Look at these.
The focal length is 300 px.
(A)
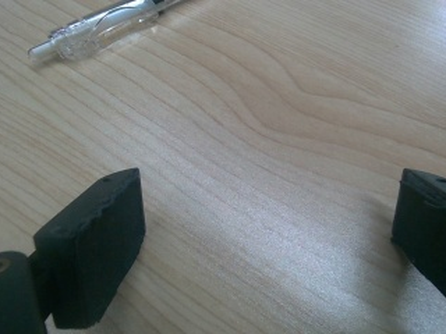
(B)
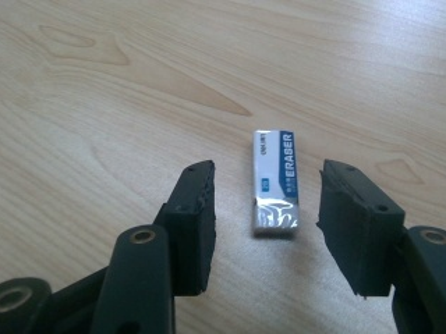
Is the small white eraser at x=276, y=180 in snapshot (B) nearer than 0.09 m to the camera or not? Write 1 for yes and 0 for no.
0
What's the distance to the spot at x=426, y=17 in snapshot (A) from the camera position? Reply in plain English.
The spot at x=426, y=17 in snapshot (A) sits about 0.146 m away.
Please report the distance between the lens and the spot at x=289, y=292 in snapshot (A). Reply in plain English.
The spot at x=289, y=292 in snapshot (A) sits about 0.092 m away.
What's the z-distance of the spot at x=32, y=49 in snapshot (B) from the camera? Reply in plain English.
Its depth is about 0.171 m.
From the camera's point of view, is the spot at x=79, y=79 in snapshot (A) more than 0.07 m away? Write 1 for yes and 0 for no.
1
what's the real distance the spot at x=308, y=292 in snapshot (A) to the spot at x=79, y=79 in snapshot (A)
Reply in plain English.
They're about 0.128 m apart.
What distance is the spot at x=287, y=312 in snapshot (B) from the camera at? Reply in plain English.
The depth is 0.110 m.
